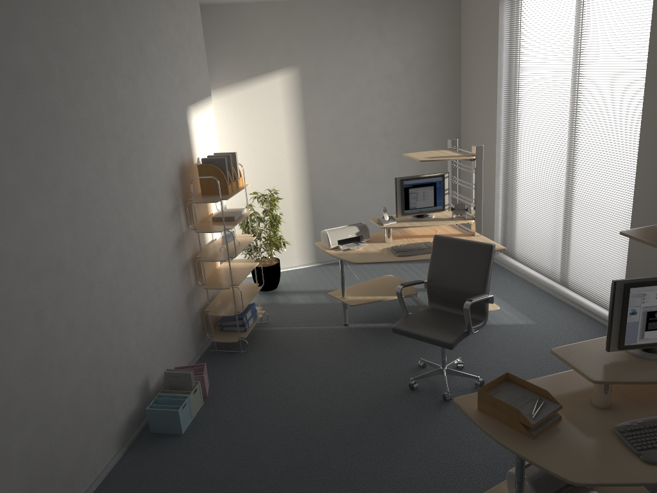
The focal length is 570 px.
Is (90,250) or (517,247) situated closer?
(90,250)

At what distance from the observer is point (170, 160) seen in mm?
4513

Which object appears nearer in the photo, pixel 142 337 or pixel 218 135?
pixel 142 337

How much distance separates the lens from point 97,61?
11.7 feet

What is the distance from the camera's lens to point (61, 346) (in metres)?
3.24

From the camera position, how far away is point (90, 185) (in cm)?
351

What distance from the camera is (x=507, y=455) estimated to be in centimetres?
351

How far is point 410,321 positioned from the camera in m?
4.12

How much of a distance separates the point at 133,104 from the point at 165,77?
22.1 inches

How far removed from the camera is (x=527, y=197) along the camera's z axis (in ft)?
19.5

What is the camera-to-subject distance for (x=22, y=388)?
2936mm

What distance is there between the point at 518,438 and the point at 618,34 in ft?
11.4

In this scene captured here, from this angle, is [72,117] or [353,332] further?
[353,332]

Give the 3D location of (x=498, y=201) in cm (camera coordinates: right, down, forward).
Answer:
(193, -51, 648)

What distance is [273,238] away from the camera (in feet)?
20.3

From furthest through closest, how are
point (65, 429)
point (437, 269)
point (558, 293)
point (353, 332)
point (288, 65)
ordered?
point (288, 65) → point (558, 293) → point (353, 332) → point (437, 269) → point (65, 429)

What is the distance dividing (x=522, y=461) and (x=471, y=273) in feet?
5.80

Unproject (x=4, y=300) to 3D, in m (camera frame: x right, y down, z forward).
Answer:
(-1.61, 0.27, 2.82)

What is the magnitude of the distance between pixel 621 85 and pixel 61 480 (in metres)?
4.80

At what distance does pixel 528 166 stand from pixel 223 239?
10.5 feet

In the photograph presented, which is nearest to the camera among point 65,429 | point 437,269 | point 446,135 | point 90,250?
point 65,429

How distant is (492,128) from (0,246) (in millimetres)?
5058

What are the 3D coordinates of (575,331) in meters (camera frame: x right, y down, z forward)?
(2.14, 0.74, 4.92)
